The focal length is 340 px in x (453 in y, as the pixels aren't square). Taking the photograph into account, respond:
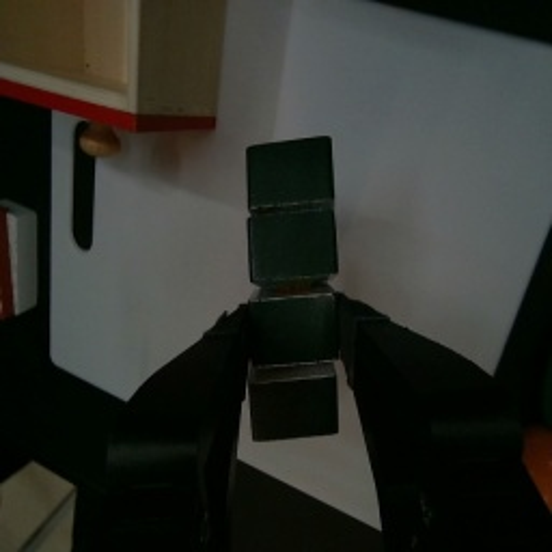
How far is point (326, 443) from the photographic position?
26.0 centimetres

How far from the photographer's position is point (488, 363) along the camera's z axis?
0.223 m

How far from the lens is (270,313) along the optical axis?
0.120 meters

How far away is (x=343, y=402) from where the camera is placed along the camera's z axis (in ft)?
0.818
